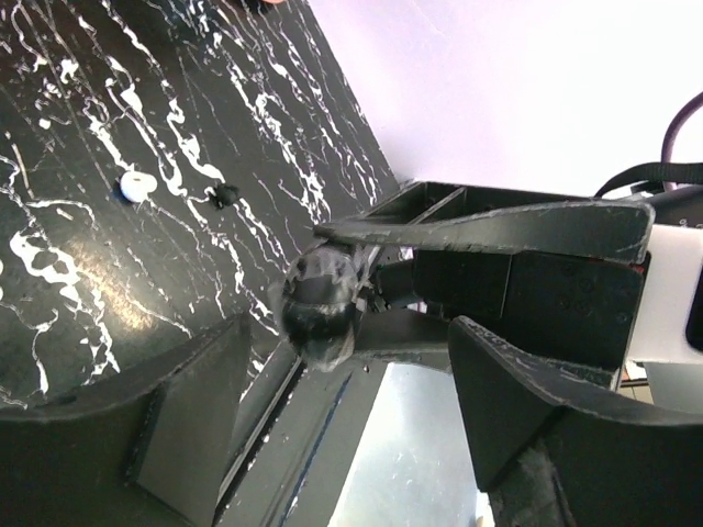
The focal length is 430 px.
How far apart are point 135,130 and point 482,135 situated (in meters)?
0.60

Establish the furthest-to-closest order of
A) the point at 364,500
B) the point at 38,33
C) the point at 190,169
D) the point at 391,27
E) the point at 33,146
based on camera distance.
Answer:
the point at 391,27 → the point at 364,500 → the point at 190,169 → the point at 38,33 → the point at 33,146

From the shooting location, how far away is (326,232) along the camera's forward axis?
6.27 inches

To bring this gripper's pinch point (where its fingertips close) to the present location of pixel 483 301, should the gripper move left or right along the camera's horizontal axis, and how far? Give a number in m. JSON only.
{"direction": "right", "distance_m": 0.062}

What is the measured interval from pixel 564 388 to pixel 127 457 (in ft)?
0.26

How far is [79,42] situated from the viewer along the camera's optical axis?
327mm

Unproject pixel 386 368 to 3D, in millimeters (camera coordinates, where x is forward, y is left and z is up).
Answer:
(579, -45, -136)

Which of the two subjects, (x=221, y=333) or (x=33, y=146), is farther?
(x=33, y=146)

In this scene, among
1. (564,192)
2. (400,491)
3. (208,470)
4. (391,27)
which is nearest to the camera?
(208,470)

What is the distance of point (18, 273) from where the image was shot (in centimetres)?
25.7

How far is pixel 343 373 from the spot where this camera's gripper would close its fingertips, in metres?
0.36

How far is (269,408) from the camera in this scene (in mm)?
399

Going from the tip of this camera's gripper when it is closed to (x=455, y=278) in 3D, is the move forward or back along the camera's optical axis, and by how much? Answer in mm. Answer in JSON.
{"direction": "forward", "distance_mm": 56}

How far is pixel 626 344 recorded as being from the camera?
163mm

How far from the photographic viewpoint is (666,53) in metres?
0.62

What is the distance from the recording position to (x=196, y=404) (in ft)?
0.31

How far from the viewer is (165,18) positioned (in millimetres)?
406

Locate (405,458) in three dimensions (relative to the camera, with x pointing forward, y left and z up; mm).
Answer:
(569, -70, -255)

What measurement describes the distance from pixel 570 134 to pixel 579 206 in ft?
2.19

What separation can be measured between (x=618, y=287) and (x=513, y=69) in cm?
63.8

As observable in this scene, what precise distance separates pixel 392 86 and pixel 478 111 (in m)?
0.16

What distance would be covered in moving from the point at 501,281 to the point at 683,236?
0.07m

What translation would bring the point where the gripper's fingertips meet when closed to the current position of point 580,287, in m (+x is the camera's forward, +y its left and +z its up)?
(0.021, -0.093, 0.011)

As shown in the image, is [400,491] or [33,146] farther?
[400,491]

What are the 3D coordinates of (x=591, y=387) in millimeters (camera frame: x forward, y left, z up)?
(85, -48, -24)

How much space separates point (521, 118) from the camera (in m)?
0.73

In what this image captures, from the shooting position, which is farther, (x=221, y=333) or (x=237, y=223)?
(x=237, y=223)
